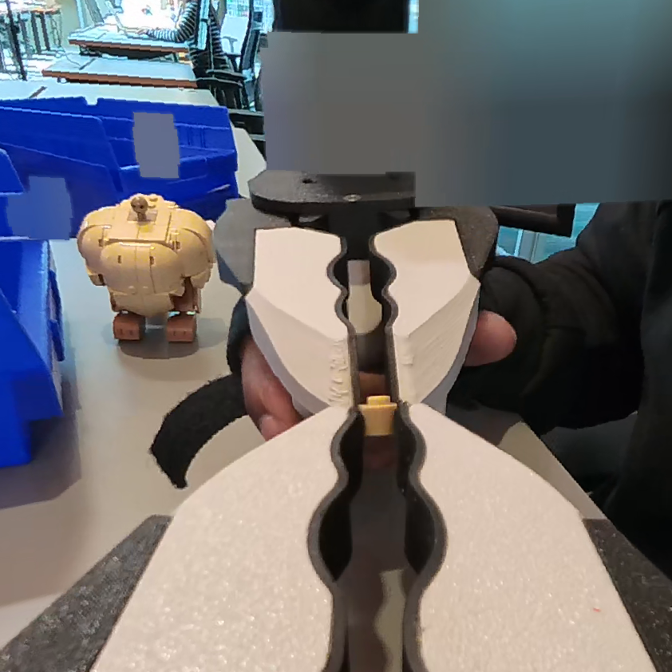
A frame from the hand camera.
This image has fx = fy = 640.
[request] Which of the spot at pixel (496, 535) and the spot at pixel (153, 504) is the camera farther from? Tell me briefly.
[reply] The spot at pixel (153, 504) is the farther one.
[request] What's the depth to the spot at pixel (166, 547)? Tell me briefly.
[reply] Roughly 8.6 centimeters.
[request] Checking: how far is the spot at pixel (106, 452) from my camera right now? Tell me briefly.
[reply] About 31.9 centimeters from the camera.
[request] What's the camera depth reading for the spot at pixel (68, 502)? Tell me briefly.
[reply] Somewhere near 28.2 centimeters.
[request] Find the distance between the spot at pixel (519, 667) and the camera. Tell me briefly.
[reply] About 6.5 centimeters.
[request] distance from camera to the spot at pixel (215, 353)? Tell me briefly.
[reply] Around 43.0 centimeters.
